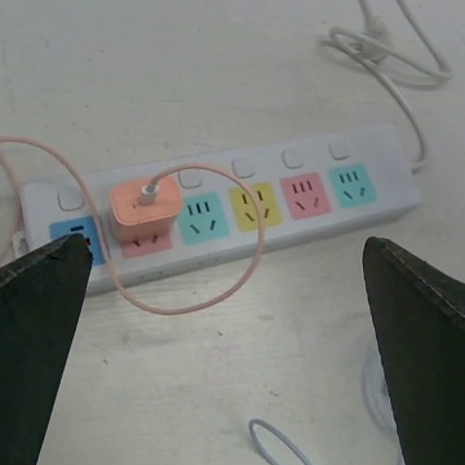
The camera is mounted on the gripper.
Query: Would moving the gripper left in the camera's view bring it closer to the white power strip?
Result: No
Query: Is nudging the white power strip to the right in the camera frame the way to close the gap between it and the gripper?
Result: No
